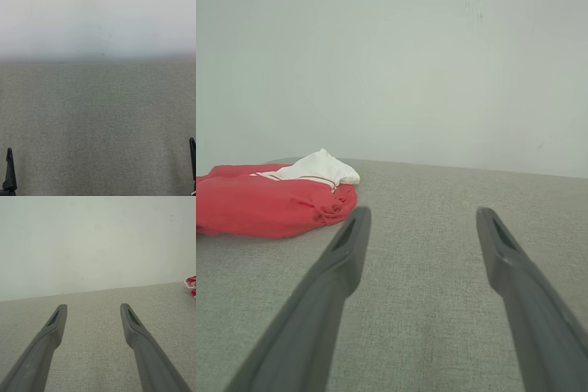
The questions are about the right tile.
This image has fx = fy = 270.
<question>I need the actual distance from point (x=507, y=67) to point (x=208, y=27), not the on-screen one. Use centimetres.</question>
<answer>Around 63.4 centimetres.</answer>
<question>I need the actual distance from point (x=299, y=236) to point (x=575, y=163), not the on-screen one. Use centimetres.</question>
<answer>Around 62.9 centimetres.</answer>
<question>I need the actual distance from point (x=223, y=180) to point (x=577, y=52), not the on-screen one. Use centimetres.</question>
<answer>Around 64.8 centimetres.</answer>
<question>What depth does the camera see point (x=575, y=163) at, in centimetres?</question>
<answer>Roughly 59.3 centimetres from the viewpoint.</answer>
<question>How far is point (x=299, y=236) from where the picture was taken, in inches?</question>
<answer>It's about 11.2 inches away.</answer>
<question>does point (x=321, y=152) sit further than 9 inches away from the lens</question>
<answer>Yes.</answer>
